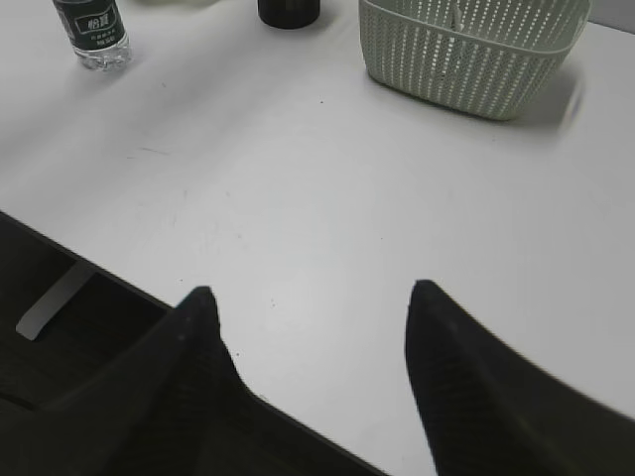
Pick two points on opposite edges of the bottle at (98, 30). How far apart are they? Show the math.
True span ≈ 5.6 cm
Opposite edges: (70, 40), (121, 22)
Span in the image = √((121 - 70)² + (40 - 22)²) = 54 px
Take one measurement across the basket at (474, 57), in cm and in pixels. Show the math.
True span ≈ 18.5 cm
Opposite edges: (365, 59), (563, 59)
Span in the image = 563 - 365 = 198 px
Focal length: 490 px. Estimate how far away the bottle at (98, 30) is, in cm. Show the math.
Depth = focal length · true span / span in the image = 490 · 5.6 / 54 = 50.8 cm
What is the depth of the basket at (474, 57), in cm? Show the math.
Depth = focal length · true span / span in the image = 490 · 18.5 / 198 = 45.8 cm
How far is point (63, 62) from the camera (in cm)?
54.8
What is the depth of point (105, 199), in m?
0.43
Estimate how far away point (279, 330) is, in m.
0.36
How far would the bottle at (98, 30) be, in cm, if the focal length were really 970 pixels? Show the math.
Depth = focal length · true span / span in the image = 970 · 5.6 / 54 = 100.6 cm
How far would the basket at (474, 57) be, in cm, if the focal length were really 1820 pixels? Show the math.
Depth = focal length · true span / span in the image = 1820 · 18.5 / 198 = 170.1 cm
